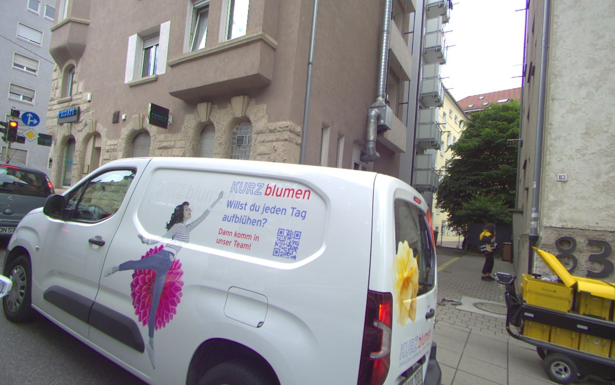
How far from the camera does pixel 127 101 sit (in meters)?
11.8

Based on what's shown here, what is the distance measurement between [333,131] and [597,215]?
6.36 meters

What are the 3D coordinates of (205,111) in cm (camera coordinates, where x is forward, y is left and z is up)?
(926, 302, 253)

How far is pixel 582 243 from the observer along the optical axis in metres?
4.59

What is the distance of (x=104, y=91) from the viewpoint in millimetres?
12766

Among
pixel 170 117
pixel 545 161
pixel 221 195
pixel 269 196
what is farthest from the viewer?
pixel 170 117

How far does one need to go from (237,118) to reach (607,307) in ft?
26.7

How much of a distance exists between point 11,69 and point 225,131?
31.7m

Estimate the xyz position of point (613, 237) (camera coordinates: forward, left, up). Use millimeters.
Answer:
(4418, -4259, -483)

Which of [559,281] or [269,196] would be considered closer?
[269,196]

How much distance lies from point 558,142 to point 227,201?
5258 millimetres

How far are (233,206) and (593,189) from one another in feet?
17.4

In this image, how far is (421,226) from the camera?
203cm

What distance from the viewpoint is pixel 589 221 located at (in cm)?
460

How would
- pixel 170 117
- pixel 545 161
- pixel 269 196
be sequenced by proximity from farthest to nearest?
pixel 170 117 → pixel 545 161 → pixel 269 196

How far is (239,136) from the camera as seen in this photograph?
342 inches

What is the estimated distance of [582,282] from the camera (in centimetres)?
370

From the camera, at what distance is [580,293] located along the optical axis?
3.64 metres

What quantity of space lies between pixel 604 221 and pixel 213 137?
890 cm

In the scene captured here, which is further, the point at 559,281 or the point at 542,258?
the point at 542,258

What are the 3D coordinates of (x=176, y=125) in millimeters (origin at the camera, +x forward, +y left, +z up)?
(10097, 4239, 2318)

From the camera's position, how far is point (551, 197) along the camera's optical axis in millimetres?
4865

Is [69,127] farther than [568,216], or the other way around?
[69,127]
